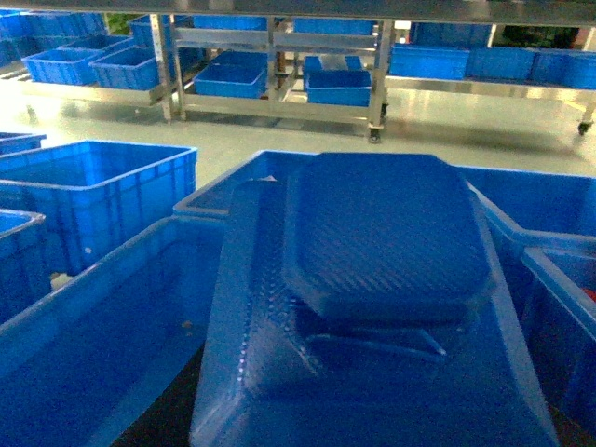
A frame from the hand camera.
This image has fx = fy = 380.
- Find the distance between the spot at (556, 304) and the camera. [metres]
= 0.375
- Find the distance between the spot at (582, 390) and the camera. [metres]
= 0.326
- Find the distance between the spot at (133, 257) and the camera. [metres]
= 0.397
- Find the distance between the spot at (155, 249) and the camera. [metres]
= 0.436
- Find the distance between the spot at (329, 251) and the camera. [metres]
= 0.072
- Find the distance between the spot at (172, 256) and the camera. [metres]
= 0.474
